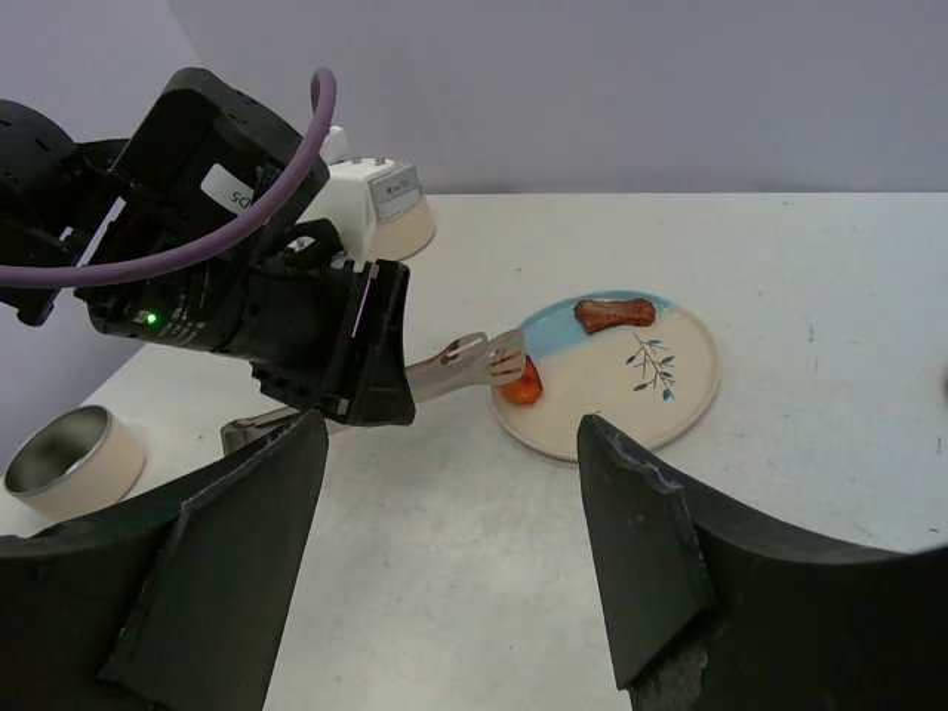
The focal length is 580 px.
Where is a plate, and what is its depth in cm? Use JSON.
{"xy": [649, 378], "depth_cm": 50.9}
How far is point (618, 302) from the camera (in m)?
0.576
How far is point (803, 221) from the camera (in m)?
0.610
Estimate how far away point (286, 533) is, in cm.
12.0
